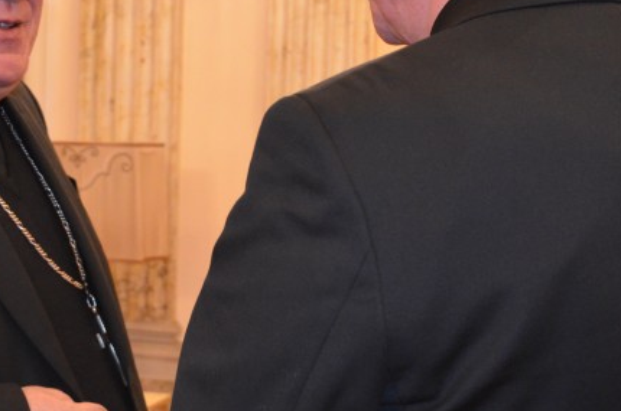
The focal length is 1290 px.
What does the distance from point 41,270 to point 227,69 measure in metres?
3.65

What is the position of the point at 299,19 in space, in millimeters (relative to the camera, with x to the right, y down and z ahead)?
(-50, -844, 5802)

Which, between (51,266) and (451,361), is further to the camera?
(51,266)

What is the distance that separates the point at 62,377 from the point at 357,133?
1.18 metres

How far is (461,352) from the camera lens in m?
1.25

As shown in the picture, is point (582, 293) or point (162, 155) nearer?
point (582, 293)

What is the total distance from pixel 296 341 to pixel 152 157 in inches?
168

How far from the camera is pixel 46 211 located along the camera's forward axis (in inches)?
102

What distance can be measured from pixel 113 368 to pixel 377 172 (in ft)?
4.57

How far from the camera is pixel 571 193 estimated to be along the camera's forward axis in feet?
4.11

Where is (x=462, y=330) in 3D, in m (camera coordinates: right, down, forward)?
(0.14, 0.12, 1.24)

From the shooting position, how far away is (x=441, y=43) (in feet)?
4.43

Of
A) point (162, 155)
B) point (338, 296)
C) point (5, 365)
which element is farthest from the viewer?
point (162, 155)

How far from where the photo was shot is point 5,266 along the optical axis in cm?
223

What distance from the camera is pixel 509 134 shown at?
49.7 inches

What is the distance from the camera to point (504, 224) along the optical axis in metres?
1.24

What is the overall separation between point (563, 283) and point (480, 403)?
0.14 metres

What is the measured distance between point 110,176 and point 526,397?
429 centimetres

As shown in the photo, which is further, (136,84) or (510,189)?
(136,84)

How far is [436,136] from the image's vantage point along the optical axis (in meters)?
1.26

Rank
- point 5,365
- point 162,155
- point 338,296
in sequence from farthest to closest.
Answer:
point 162,155
point 5,365
point 338,296

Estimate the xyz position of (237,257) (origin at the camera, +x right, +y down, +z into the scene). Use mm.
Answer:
(-74, 52, 1292)

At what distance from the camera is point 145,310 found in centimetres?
608
